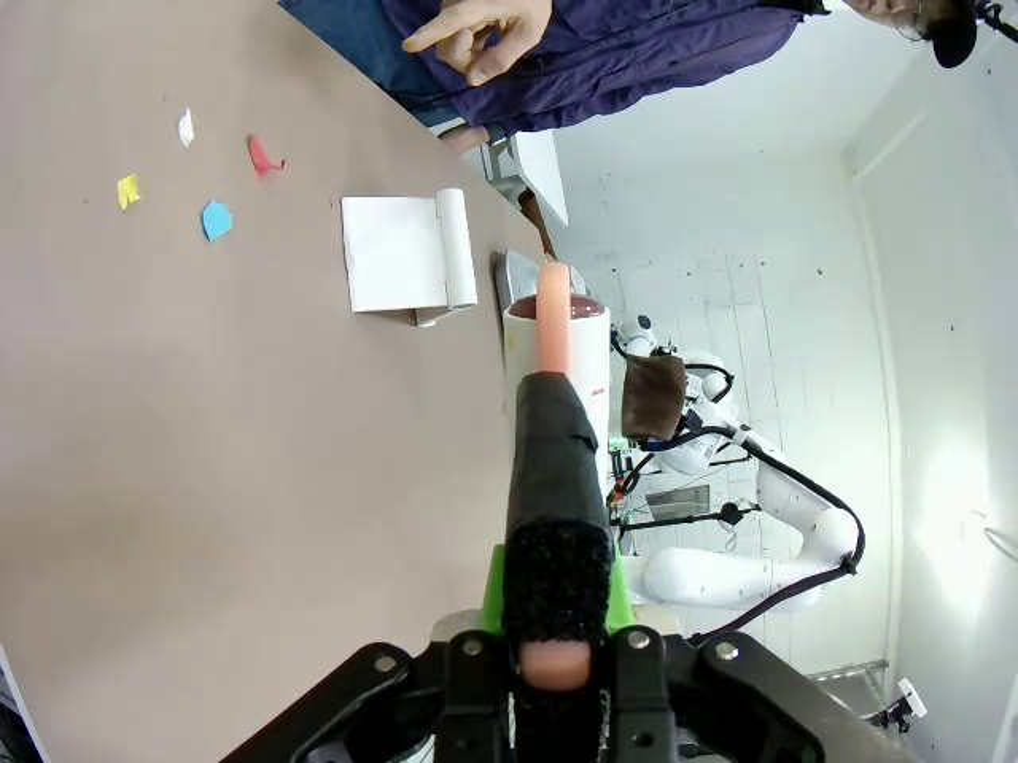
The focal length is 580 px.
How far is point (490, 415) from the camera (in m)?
0.79
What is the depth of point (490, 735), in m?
0.08
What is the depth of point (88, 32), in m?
0.21
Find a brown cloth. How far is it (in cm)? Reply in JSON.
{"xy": [656, 380], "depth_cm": 105.3}
